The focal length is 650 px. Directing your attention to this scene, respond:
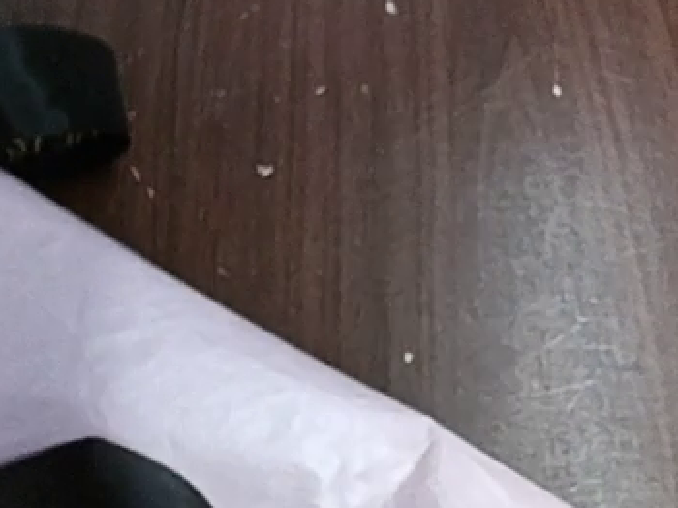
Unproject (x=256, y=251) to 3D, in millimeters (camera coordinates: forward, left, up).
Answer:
(166, 21, 1)

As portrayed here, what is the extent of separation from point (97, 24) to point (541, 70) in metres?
0.14

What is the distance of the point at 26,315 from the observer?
0.12m

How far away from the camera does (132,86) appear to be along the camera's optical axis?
181 millimetres

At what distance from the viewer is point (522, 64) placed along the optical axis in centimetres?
18.2

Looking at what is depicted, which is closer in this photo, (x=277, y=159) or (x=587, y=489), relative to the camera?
(x=587, y=489)

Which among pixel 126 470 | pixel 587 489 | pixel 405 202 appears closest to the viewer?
pixel 126 470

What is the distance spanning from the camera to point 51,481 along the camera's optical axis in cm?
10.4

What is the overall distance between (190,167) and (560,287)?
0.10 metres

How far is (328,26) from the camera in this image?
7.30 inches

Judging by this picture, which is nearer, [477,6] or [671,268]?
[671,268]

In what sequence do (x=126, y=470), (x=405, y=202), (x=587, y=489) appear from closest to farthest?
(x=126, y=470) < (x=587, y=489) < (x=405, y=202)

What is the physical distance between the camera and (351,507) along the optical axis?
4.29 inches

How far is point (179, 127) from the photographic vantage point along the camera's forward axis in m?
0.18

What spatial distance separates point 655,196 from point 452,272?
0.07 m

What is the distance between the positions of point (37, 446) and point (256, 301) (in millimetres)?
70

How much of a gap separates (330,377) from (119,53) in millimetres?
124

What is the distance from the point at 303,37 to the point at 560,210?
0.290 feet

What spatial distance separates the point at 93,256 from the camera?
0.12m

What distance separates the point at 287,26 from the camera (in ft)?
0.61

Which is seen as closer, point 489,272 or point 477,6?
point 489,272

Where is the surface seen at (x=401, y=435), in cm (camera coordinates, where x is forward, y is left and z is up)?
(11.6, -1.1, -3.3)

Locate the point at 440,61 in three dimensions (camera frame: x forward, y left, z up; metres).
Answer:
(0.182, -0.029, 0.056)
